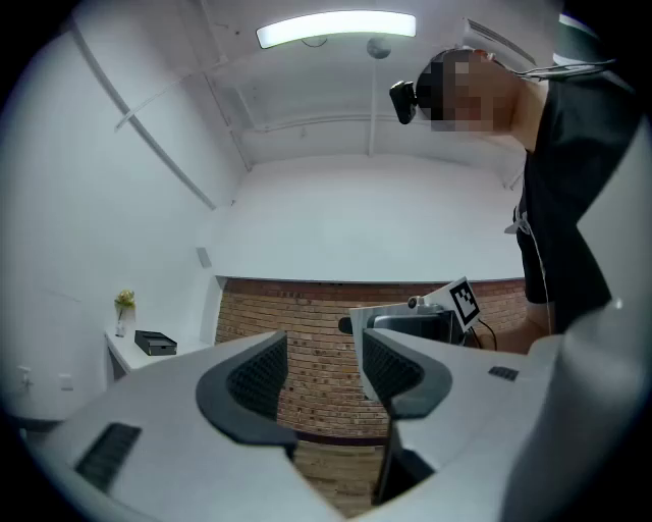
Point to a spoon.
not found

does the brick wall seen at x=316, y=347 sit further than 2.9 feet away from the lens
yes

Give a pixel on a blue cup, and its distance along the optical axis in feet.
can't see any blue cup

